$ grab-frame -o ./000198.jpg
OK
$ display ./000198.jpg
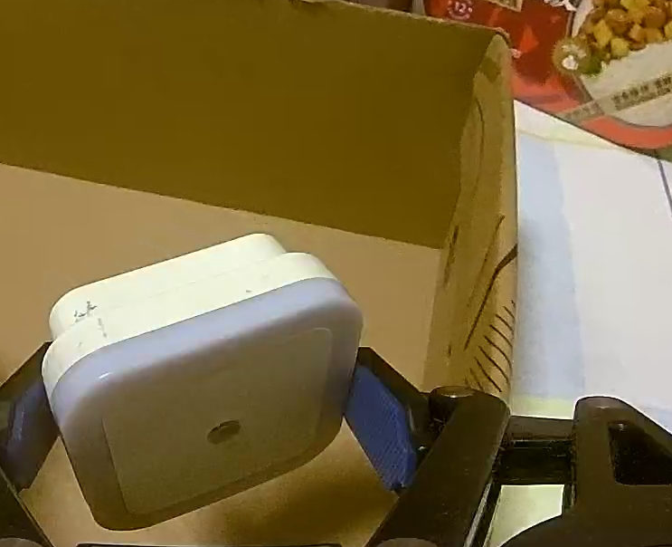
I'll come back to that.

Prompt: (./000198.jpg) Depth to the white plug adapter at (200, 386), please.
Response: It's 10.5 centimeters away.

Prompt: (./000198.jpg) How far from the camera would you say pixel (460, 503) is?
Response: About 7.4 centimeters.

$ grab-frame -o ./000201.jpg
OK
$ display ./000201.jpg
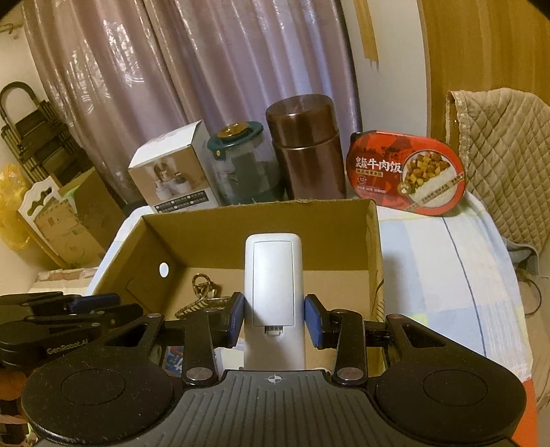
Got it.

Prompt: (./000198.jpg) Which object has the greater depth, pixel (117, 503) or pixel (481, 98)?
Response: The farther one is pixel (481, 98).

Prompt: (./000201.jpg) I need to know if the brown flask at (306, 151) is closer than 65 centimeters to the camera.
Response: Yes

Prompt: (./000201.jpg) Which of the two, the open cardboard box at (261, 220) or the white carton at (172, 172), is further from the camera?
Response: The white carton, it's more distant.

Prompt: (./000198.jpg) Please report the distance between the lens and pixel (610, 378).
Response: Close to 30.1 centimeters.

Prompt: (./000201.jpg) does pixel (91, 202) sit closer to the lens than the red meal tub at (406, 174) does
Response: No

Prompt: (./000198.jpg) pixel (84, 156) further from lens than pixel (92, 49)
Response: Yes

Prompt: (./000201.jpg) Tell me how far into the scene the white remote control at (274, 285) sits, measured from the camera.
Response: Approximately 14.0 centimeters.

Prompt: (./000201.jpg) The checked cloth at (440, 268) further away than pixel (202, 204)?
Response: No

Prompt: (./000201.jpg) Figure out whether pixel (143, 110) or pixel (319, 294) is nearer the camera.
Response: Pretty sure it's pixel (319, 294).

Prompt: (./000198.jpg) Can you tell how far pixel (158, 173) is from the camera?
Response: 32.8 centimeters from the camera.

